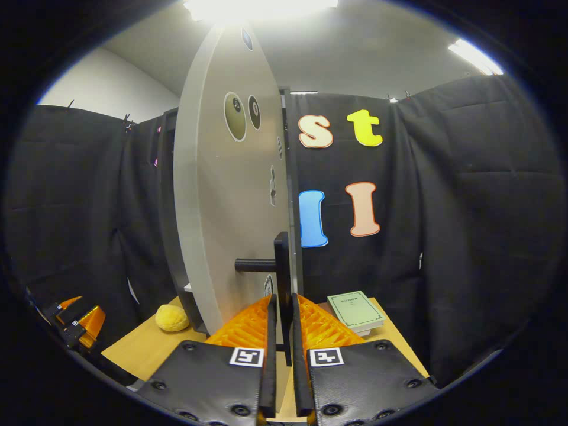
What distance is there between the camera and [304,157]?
19.4 centimetres

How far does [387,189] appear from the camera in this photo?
0.623 feet

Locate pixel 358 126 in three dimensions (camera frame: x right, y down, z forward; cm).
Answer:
(8.8, -11.7, 19.0)

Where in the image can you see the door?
[225, 195]

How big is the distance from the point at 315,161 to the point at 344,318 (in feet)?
0.56

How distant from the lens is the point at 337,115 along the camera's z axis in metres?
0.19

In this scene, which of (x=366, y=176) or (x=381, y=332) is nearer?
(x=381, y=332)

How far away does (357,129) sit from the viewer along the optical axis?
0.626 ft

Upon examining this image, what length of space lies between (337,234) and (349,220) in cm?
2.1

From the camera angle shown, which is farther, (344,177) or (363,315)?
(344,177)

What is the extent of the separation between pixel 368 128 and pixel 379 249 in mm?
161

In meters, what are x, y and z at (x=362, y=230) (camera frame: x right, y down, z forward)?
(0.086, 0.021, 0.194)

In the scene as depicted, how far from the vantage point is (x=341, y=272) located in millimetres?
197

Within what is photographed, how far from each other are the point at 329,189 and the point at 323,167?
2.8 cm

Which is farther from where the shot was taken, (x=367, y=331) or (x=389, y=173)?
(x=389, y=173)

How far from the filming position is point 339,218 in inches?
7.73

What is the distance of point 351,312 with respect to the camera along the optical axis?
12.4 cm

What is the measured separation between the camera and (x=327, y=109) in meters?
0.19
